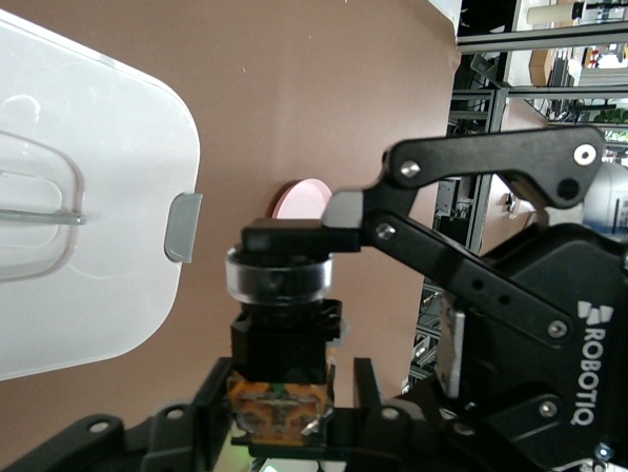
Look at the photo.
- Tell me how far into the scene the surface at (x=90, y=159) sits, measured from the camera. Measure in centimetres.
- approx. 29.9 centimetres
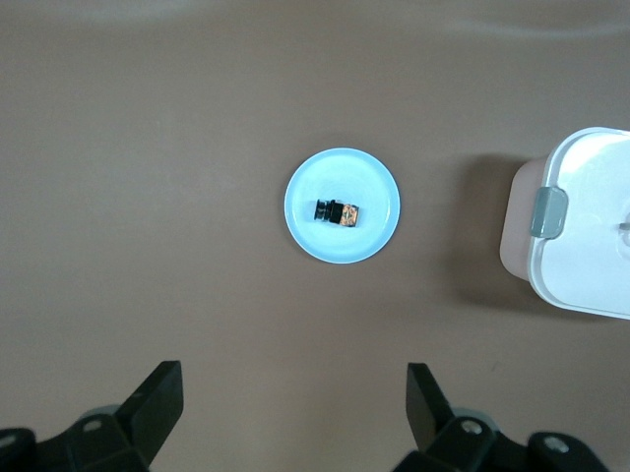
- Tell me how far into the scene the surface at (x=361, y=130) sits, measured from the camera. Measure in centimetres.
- approx. 62.5 centimetres
